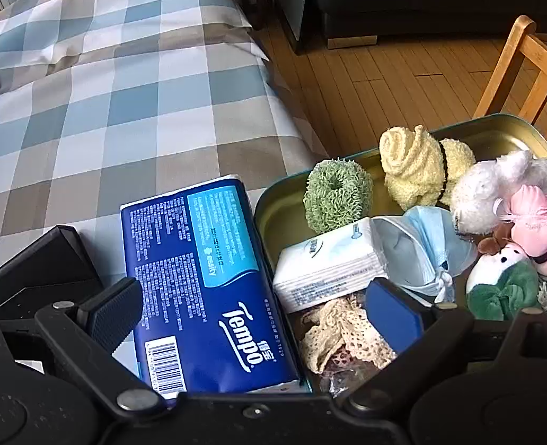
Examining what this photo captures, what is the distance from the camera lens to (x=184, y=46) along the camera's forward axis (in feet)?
1.584

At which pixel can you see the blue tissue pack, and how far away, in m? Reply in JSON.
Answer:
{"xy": [200, 286], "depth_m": 0.250}

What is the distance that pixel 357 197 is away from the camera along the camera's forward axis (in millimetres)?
283

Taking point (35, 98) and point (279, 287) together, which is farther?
point (35, 98)

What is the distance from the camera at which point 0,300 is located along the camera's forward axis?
0.884 ft

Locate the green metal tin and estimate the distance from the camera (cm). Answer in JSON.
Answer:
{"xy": [512, 129], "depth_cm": 34.8}

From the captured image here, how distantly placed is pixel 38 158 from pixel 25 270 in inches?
7.36

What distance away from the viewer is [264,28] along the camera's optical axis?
116.7cm

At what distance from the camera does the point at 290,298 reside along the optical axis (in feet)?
0.851

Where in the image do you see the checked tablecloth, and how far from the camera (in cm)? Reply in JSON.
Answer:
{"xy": [67, 111], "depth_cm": 43.9}

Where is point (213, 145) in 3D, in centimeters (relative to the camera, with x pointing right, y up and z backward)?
(-6.0, 7.8, -39.1)

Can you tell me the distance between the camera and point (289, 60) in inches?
41.89

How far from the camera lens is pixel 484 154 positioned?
36.0 cm

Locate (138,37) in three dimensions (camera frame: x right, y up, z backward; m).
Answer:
(-0.194, 0.264, -0.502)

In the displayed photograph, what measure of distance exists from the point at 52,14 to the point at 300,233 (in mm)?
593

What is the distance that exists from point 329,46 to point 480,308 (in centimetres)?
100.2

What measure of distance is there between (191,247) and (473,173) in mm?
210

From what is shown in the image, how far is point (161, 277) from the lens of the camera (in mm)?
255

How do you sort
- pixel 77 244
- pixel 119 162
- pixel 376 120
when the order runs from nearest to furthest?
pixel 77 244 < pixel 119 162 < pixel 376 120

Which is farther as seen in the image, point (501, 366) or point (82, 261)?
point (82, 261)
